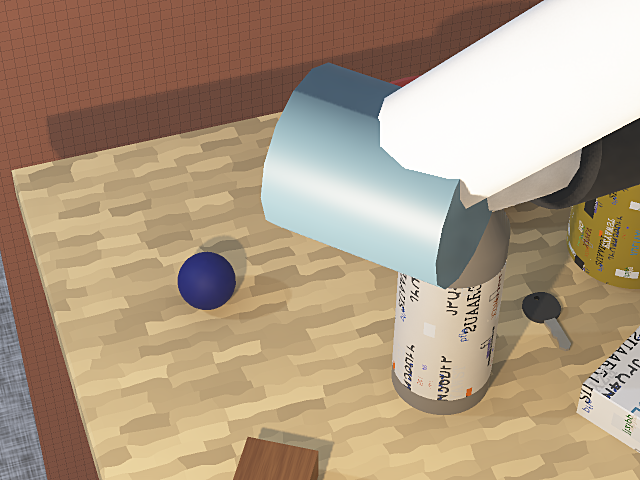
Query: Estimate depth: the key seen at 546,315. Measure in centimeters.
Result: 101.3 cm
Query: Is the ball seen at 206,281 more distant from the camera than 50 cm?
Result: Yep
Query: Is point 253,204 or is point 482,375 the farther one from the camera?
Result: Point 253,204
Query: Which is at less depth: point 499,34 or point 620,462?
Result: Point 499,34
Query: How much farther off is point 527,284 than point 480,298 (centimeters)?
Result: 15.6 cm
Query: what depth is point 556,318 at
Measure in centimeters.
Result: 101.4 cm
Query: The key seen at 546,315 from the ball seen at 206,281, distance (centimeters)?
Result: 23.3 cm
